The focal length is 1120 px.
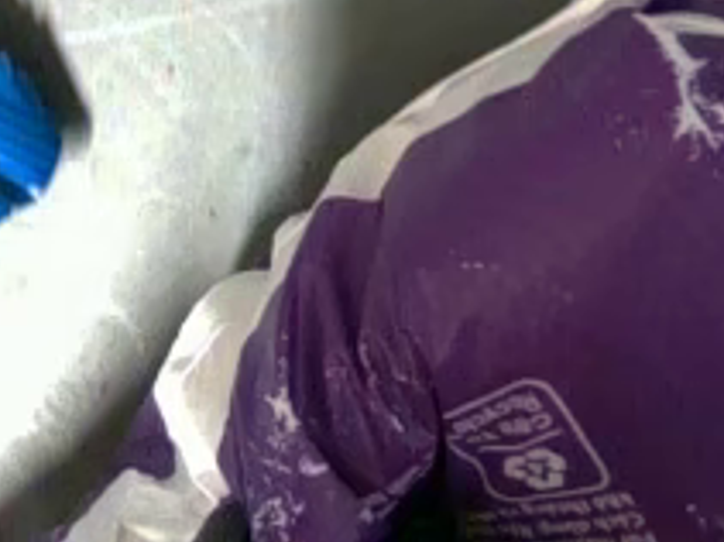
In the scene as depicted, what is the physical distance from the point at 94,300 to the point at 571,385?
0.236 feet

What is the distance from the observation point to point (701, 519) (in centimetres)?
7.5

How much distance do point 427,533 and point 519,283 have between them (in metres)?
0.020

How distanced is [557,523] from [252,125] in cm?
6.3

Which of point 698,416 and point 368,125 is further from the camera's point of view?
point 368,125

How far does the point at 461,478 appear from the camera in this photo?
7.9cm

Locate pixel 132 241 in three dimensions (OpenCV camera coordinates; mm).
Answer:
(-27, -4, 128)

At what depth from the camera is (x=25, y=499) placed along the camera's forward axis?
0.454ft

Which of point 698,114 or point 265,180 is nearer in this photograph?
point 698,114

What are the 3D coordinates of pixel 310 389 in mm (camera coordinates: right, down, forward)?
(-4, 8, 77)

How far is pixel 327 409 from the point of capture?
0.253ft

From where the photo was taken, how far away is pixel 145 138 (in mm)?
125

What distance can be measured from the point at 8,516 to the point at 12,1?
63 millimetres

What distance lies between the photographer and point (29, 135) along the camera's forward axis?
11.6 cm

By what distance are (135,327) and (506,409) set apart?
0.067 metres

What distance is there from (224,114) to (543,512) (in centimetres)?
6.4

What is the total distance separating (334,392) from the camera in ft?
0.253

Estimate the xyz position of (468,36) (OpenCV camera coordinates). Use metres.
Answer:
(0.012, -0.026, 0.122)

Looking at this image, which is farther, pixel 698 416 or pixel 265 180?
pixel 265 180

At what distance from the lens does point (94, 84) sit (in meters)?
0.123

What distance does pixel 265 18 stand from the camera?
12.1 cm
